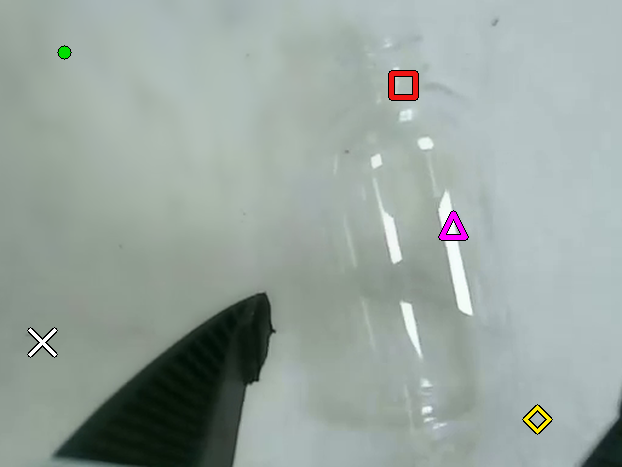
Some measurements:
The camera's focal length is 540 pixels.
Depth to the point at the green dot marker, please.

Roughly 14.1 centimeters.

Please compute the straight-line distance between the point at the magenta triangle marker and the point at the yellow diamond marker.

Roughly 6.4 centimeters.

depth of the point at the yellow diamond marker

Roughly 16.0 centimeters.

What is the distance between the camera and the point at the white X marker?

Roughly 15.5 centimeters.

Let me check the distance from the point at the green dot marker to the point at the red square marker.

Roughly 8.8 centimeters.

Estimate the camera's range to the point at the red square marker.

Roughly 14.3 centimeters.

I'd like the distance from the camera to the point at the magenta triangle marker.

Roughly 15.0 centimeters.

